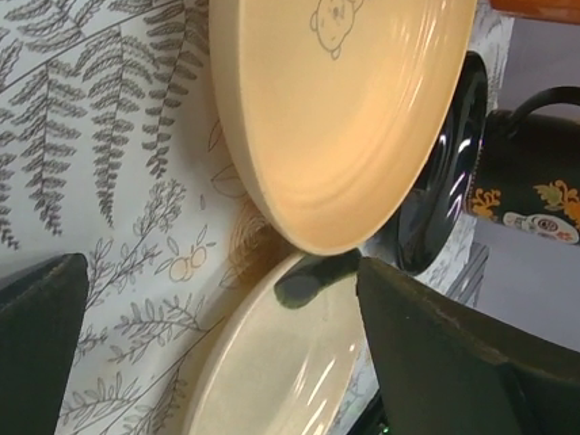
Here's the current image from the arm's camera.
The lateral move that lines the hand up with the small bear drawing at (336, 15) is 2 in to the right.
The small bear drawing at (336, 15) sits 8 in from the camera.
